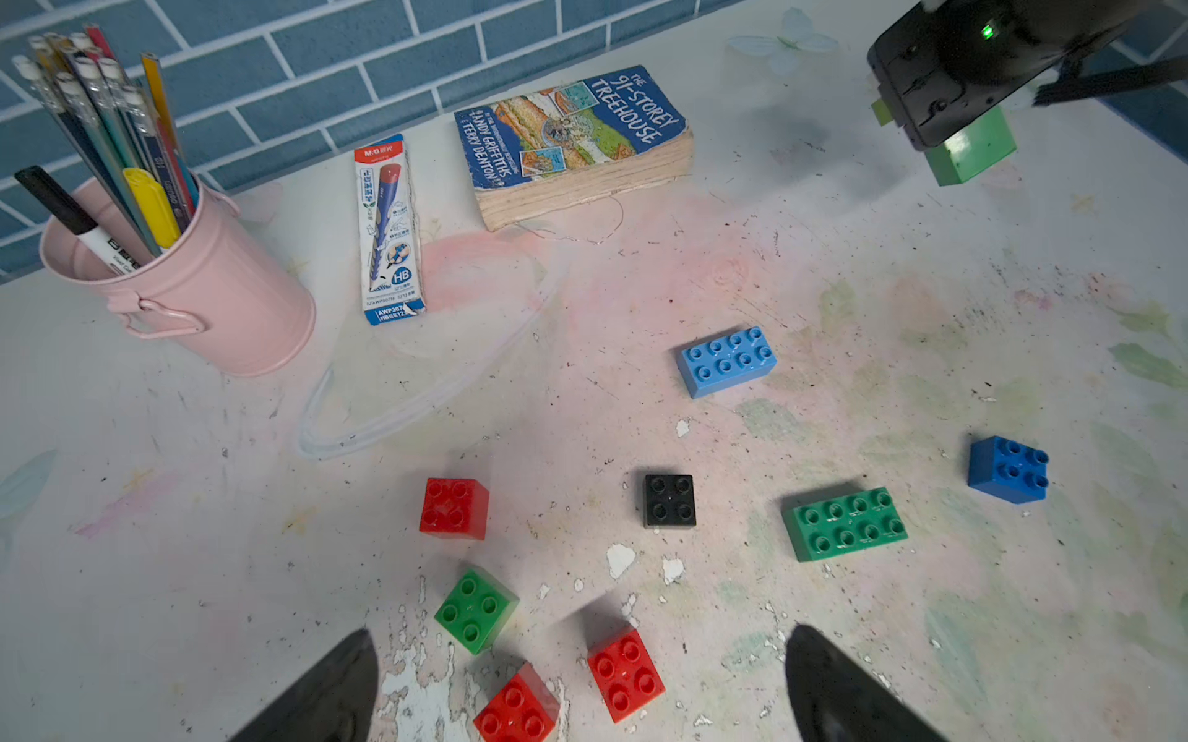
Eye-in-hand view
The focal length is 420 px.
Q1. If you reflected this image in a mirror held along its side edge, would the reflection show the red brick seen at x=451, y=516 to the right or left of the green brick seen at x=835, y=527?
A1. right

Q2. Suppose a light puff of air blows the green brick seen at x=835, y=527 slightly toward the camera's left. Do the green brick seen at x=835, y=527 and the red brick seen at x=451, y=516 end up closer together or further apart?
A2. closer together

